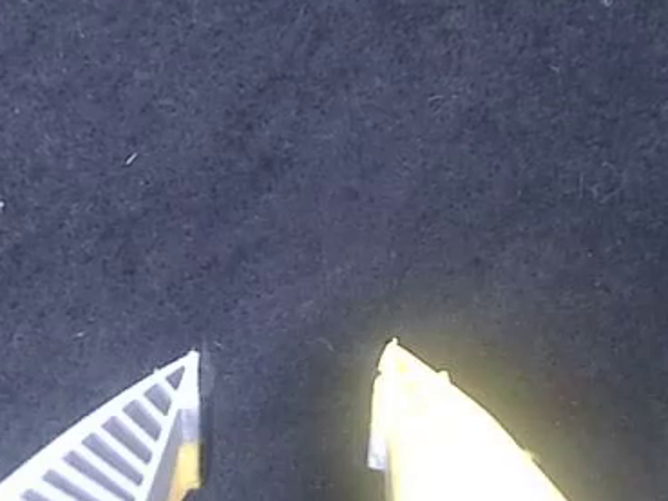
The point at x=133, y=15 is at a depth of 0.159m.
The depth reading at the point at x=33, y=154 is 0.156m.
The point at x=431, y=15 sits 0.166m from the camera.
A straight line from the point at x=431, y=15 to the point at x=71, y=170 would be 0.077m long.
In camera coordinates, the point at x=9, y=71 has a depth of 0.156m.
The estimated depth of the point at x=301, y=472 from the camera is 0.159m.
